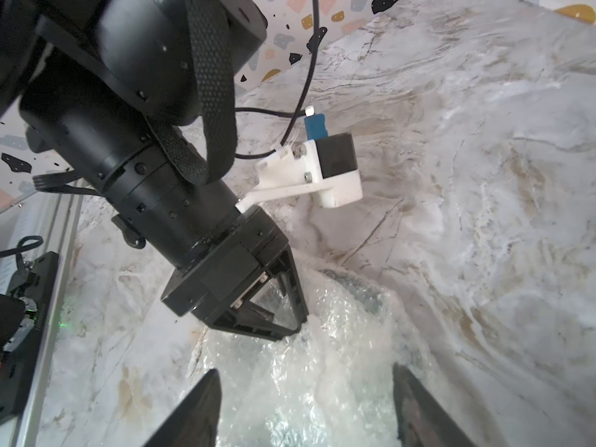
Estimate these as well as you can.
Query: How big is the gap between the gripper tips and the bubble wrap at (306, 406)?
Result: 89 millimetres
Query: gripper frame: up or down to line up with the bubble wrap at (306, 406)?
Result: down
